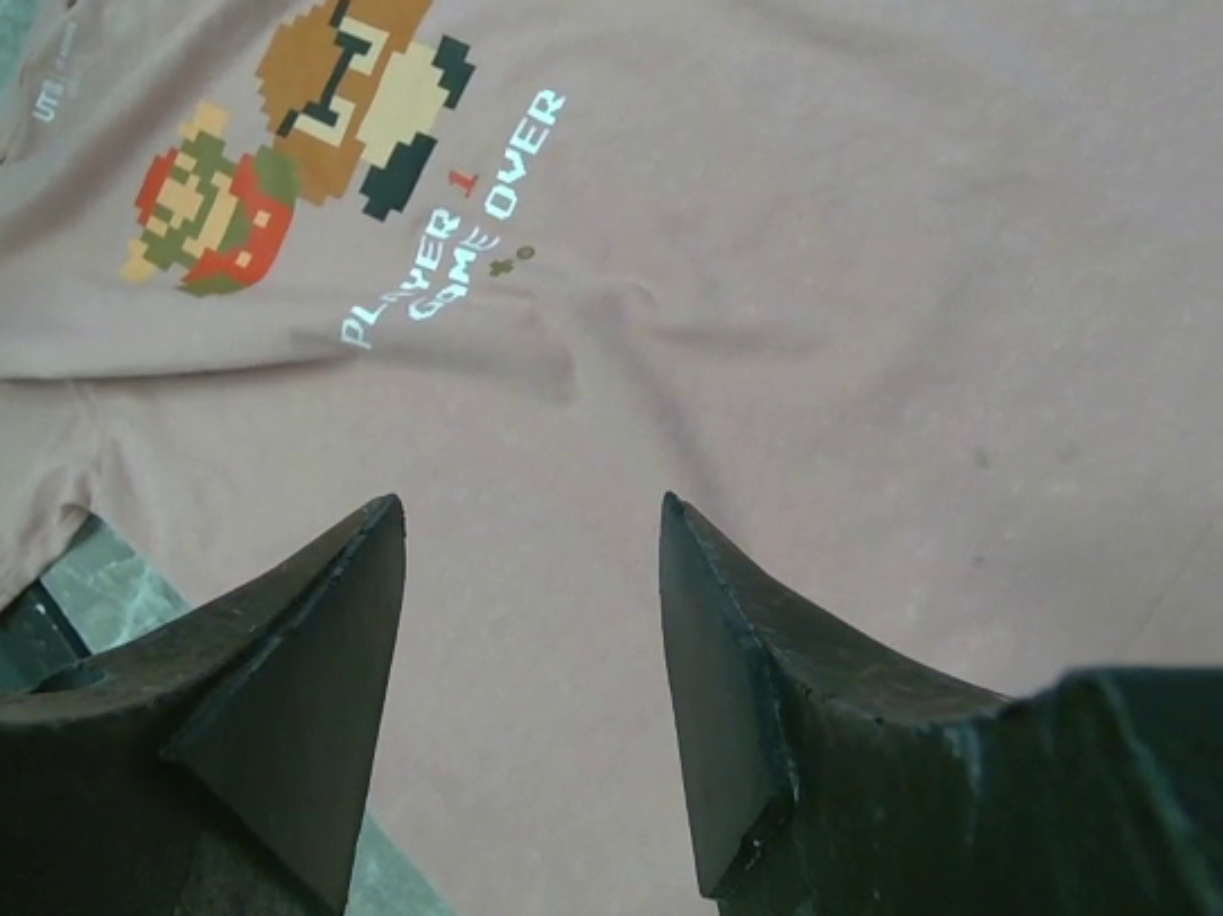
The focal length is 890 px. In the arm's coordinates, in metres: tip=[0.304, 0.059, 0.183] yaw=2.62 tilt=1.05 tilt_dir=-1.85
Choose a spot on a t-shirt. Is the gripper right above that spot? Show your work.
T-shirt: at (815, 206)
Spot straight below the gripper: (742, 525)
Error right in the image ~ 0.029 m
Error up in the image ~ 0.110 m
Image right, in the arm's axes = (cos(yaw), sin(yaw)) = (cos(2.62), sin(2.62)) = (-0.867, 0.498)
Image up, in the arm's axes = (-sin(yaw), cos(yaw)) = (-0.498, -0.867)
Move = error right * image right + error up * image up = 0.029 * (-0.867, 0.498) + 0.110 * (-0.498, -0.867) = (-0.080, -0.081) m
Target = tip + move = (0.304, 0.059) + (-0.080, -0.081) = (0.224, -0.022) m
Length of the move = sqrt((-0.080)**2 + (-0.081)**2) = 0.114 m
Lined up (within 0.02 m)? 0.114 >= 0.02, so no
